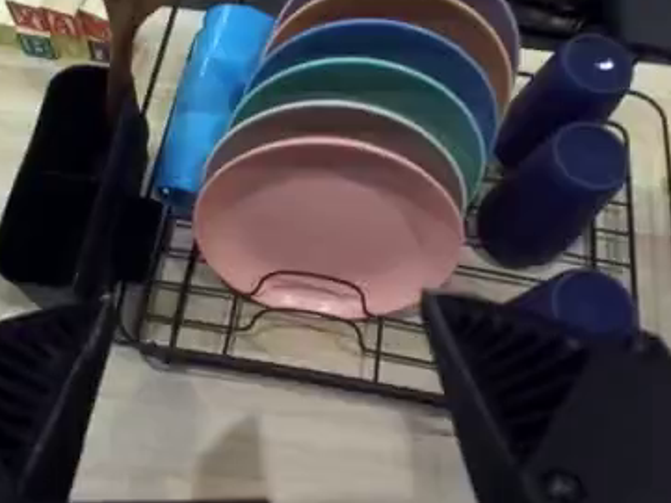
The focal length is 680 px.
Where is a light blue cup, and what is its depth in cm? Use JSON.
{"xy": [207, 91], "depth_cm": 48.9}
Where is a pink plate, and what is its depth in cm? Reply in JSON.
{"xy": [329, 219], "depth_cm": 45.2}
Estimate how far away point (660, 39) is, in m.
1.180
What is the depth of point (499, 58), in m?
0.434
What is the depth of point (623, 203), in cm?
56.4
